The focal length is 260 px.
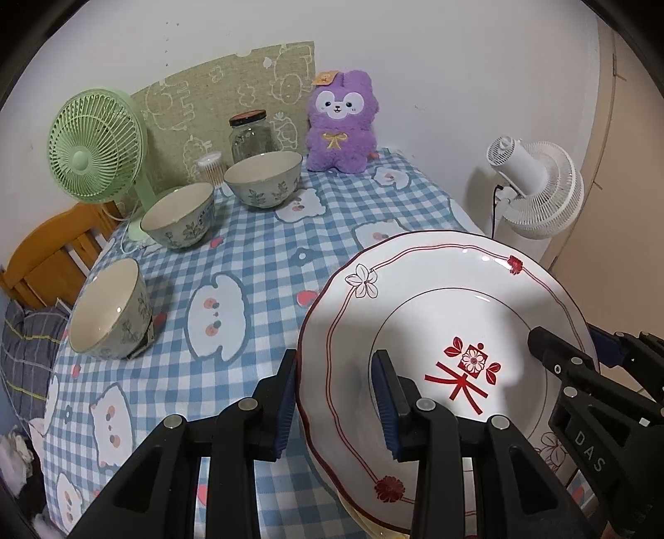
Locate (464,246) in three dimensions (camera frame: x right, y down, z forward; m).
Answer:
(0.086, -0.029, 0.153)

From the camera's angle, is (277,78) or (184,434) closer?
(184,434)

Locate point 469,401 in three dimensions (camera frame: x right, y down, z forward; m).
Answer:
(0.074, 0.061, 0.117)

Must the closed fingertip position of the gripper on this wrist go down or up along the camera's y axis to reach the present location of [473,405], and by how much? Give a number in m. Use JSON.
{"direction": "down", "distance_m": 0.029}

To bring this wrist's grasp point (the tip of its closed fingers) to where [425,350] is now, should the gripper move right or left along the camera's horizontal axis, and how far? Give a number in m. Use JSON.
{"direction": "right", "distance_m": 0.052}

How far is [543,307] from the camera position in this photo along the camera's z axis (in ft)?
0.410

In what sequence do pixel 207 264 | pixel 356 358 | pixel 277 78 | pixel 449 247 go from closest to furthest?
pixel 356 358 → pixel 449 247 → pixel 207 264 → pixel 277 78

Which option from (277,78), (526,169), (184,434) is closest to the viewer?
(184,434)

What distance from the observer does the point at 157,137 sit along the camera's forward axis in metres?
0.389

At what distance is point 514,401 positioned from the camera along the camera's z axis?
0.113 metres

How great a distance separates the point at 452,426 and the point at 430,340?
8.0cm

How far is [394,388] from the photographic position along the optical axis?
86mm

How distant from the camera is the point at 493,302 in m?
0.146

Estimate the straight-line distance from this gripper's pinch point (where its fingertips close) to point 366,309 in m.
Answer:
0.032

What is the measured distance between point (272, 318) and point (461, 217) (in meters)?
0.301

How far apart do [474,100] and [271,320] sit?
2.330 ft

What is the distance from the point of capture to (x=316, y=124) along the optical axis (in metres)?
0.408

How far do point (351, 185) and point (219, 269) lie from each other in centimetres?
26.0

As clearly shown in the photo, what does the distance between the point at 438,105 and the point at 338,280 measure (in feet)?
2.005

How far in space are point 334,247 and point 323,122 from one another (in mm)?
268

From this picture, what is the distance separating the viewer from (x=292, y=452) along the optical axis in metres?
0.168

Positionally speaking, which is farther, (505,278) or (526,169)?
(526,169)

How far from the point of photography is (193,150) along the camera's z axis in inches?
17.54

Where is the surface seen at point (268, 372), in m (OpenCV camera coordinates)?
(-0.059, 0.074, 0.214)

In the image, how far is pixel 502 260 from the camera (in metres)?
0.145

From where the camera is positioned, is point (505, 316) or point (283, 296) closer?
point (505, 316)

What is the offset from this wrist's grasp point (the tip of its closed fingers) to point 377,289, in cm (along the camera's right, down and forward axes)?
(2.5, -3.5, 1.6)
